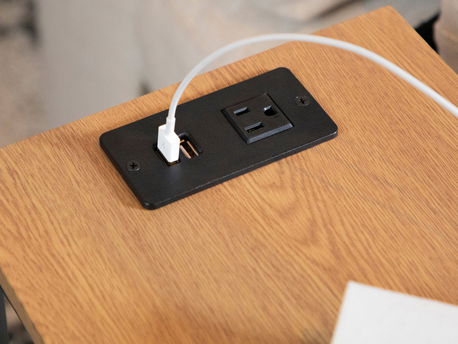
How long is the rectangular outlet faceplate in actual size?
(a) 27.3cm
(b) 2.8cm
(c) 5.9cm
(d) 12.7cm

d

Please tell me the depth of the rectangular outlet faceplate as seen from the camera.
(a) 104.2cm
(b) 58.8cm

b

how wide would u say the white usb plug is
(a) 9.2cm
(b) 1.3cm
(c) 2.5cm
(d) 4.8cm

b

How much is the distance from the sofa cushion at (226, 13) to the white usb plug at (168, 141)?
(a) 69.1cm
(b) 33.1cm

b

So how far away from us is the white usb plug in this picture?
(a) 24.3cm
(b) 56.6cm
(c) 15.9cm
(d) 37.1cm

b

